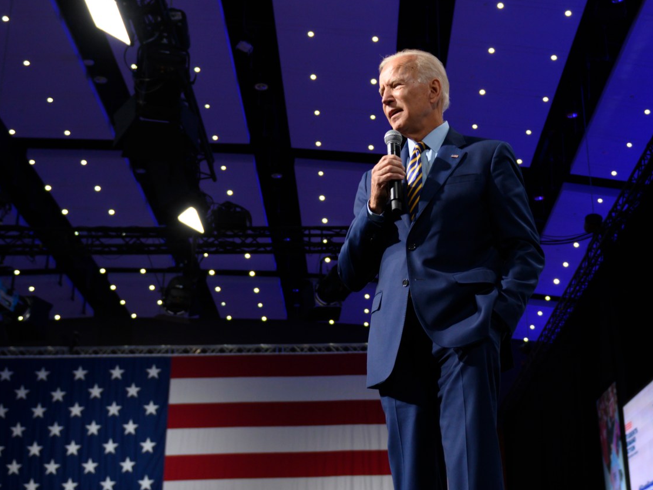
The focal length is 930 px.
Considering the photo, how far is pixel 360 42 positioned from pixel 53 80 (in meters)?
3.04

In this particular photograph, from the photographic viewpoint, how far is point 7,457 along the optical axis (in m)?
12.3

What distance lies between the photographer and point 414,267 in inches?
64.8

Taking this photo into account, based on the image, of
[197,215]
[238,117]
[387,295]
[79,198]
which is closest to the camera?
[387,295]

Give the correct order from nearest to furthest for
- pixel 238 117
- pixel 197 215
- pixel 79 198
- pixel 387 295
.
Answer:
1. pixel 387 295
2. pixel 197 215
3. pixel 238 117
4. pixel 79 198

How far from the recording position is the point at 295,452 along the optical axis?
38.6 ft

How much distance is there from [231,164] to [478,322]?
29.7 feet

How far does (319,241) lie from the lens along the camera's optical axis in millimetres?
10779

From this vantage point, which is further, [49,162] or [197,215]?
[49,162]

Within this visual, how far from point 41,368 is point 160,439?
1.90 meters

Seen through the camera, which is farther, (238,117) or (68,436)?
(68,436)

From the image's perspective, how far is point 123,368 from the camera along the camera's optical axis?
1260 centimetres

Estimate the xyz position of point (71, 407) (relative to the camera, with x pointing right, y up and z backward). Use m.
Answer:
(-3.19, -2.07, -12.53)

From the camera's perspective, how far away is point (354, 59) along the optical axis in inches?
324

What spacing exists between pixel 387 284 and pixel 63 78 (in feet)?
26.1

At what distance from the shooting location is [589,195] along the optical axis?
30.0ft

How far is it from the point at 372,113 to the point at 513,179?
7480 mm

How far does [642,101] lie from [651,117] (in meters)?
0.26

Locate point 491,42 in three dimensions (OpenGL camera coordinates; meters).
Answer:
(1.33, 1.64, -7.35)

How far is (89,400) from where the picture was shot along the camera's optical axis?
12516mm

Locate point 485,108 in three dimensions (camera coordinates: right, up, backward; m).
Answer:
(1.45, 1.25, -8.31)

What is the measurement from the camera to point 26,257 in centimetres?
1261
